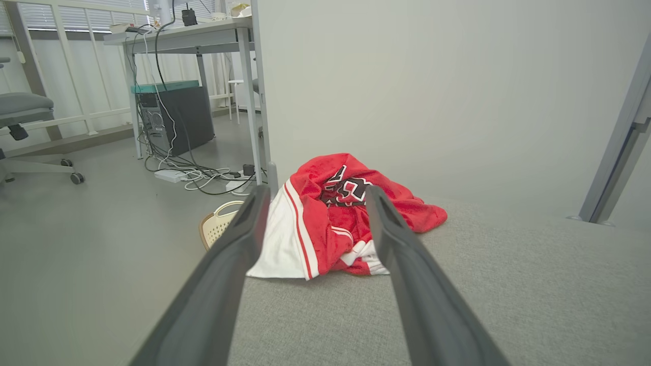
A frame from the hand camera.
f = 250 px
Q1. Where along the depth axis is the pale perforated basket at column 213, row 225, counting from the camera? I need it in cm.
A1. 81.1 centimetres

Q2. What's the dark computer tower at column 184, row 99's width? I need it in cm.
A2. 48.6 centimetres

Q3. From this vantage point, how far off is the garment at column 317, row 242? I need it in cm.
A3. 28.3 centimetres

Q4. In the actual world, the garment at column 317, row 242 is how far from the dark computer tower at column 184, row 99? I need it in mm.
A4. 1846 millimetres

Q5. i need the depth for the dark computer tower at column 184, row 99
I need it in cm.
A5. 172.2 centimetres

